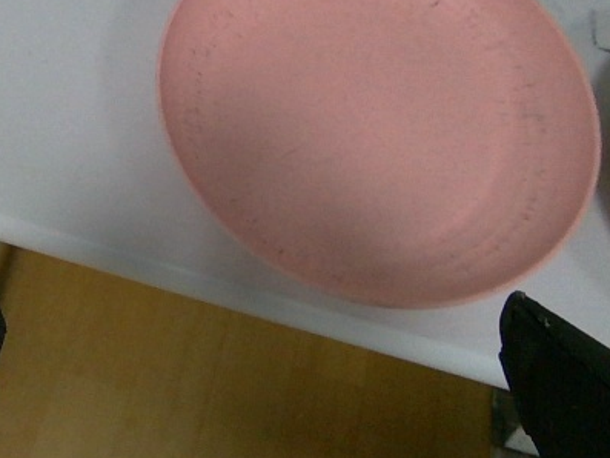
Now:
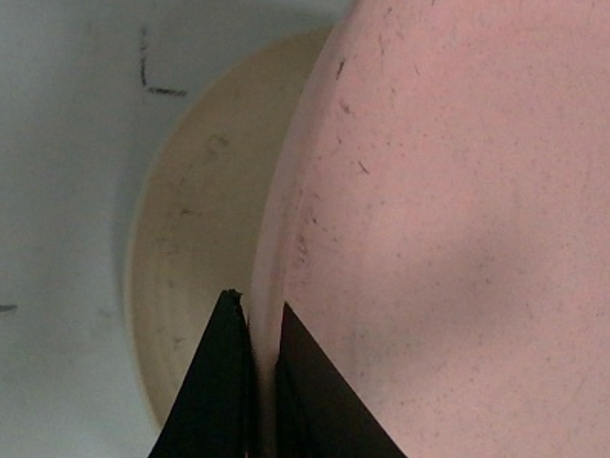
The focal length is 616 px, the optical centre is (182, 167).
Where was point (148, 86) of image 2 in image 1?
[598, 46]
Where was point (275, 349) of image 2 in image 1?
on the gripper
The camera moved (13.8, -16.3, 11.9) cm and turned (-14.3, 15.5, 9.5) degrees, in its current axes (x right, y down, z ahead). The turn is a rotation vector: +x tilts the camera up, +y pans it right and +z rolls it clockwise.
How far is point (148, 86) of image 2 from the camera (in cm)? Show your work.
In image 1: (598, 46)
Lens distortion: small
With the camera's turn undone = (598, 46) rotated by (14.3, -15.5, -9.5) degrees = (378, -151)
Shift in y = -151 − 86 = -237 px
Pixels from centre = -151 − 167 = -318 px
Depth = (focal length × move down − pixels from centre × move ahead) / shift = (616 × (-16.3) − (-318) × 11.9) / (-237) = (-10040.8 − (-3784.2)) / (-237) = -6256.6 / (-237) = 26.4 cm
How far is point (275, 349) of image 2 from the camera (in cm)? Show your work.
In image 1: it moves with the camera, so can't triangulate
Depth by eye ≈ 8.4 cm
